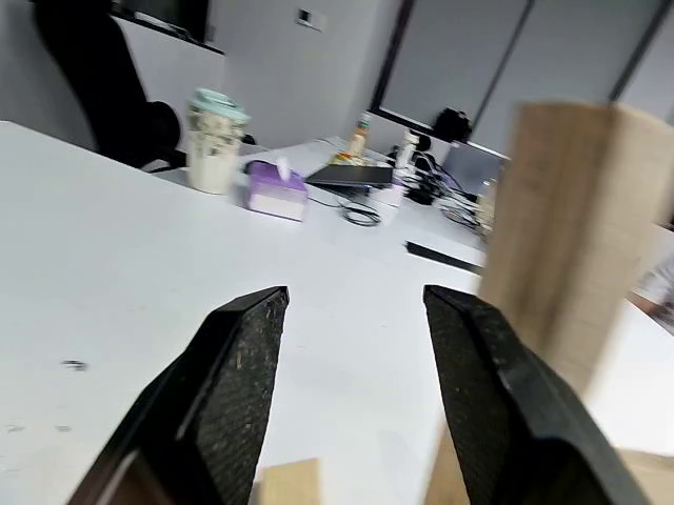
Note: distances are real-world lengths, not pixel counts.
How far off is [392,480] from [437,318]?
0.190m

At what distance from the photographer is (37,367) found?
0.208m

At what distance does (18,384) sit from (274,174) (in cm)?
44.5

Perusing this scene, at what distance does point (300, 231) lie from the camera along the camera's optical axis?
1.798 feet

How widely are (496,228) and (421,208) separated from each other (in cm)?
98.9

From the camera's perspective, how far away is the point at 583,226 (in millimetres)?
79

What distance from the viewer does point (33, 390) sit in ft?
0.642

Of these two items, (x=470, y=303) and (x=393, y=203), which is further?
(x=393, y=203)

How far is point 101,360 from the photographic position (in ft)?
0.752

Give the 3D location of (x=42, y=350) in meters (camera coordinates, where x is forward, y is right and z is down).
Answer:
(0.219, -0.211, 0.053)

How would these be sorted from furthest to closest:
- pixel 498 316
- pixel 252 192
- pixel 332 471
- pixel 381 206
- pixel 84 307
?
pixel 381 206
pixel 252 192
pixel 84 307
pixel 332 471
pixel 498 316

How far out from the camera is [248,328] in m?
0.071

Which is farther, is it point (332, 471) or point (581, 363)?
point (332, 471)

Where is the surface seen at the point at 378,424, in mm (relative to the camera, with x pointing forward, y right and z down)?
(263, 24, 124)

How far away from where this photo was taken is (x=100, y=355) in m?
0.232

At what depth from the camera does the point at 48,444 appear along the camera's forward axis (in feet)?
0.575

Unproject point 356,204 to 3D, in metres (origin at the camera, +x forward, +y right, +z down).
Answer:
(0.816, 0.020, -0.177)

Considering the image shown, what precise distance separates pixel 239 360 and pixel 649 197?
9.9cm

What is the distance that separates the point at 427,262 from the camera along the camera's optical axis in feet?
2.074

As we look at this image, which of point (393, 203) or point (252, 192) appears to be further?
point (393, 203)

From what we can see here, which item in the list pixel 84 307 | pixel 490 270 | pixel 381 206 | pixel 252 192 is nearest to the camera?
pixel 490 270

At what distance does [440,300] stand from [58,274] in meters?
0.342

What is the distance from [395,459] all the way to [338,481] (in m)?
0.050
